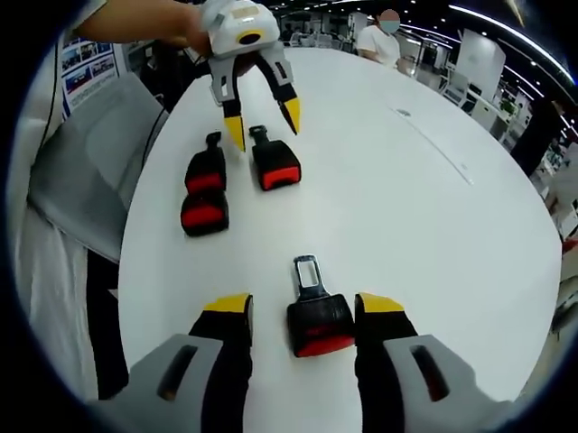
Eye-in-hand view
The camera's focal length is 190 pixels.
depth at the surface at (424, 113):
0.42 meters
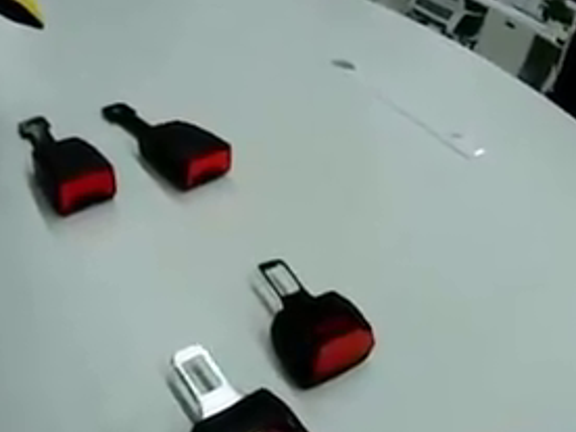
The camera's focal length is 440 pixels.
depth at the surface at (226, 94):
0.52 meters
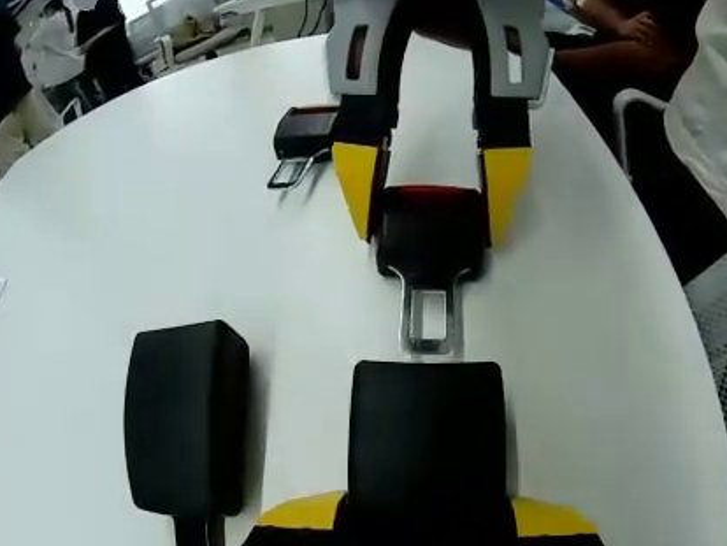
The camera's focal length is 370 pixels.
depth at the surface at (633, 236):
0.18 meters
